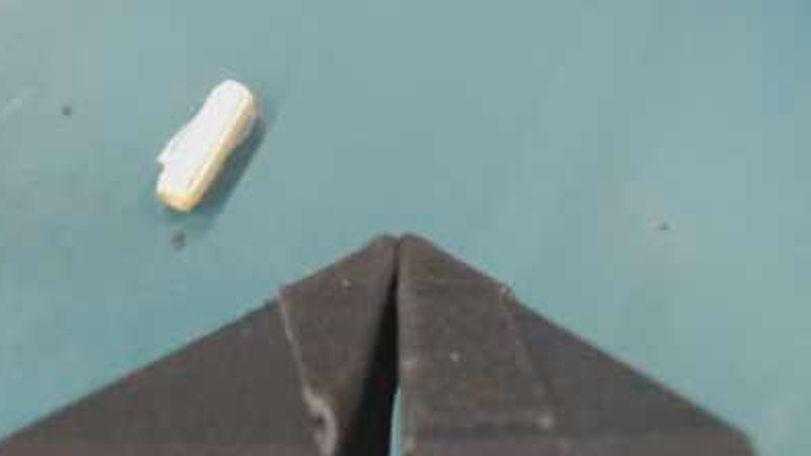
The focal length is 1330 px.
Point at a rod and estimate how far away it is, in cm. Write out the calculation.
Pixel: (206, 144)
Opposite edges: (159, 203), (251, 92)
Size in pixels = sqrt((251 - 159)^2 + (203 - 92)^2) = 144 px
Actual size: about 2.5 cm
Distance from the camera = focal length * actual size / size in pixels = 1330 * 2.5 / 144 = 23.1 cm
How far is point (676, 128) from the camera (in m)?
0.250
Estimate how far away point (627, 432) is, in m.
0.085
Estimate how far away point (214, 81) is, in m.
0.234
